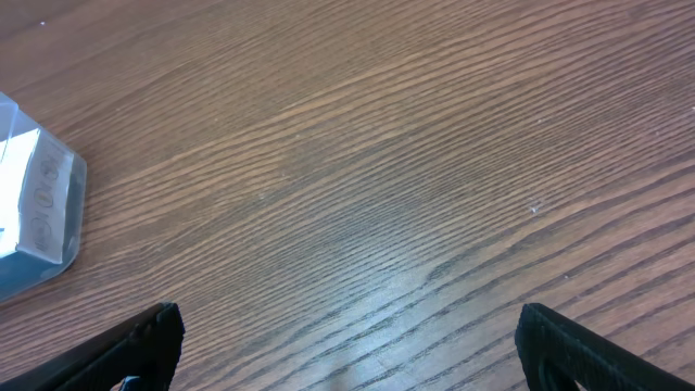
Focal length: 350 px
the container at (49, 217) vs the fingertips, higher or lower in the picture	Higher.
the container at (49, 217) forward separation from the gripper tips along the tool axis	14.0 centimeters.
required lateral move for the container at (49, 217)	Left.
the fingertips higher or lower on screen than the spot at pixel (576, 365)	Higher.
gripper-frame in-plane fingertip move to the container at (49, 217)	Left 20.6 centimeters, down 4.4 centimeters.
